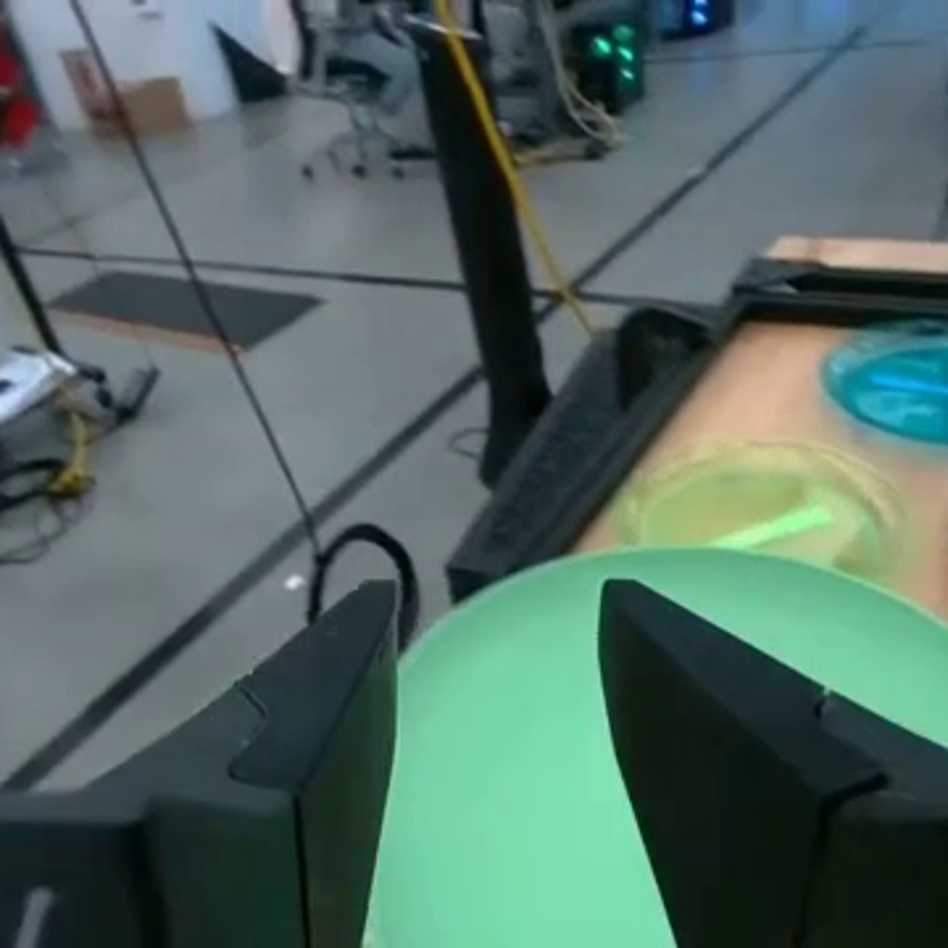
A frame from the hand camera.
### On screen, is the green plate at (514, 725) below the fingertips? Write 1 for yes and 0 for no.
1

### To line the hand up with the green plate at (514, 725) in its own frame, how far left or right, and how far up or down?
right by 23mm, then down by 148mm

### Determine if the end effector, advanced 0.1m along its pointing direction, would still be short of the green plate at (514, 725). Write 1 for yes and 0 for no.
1

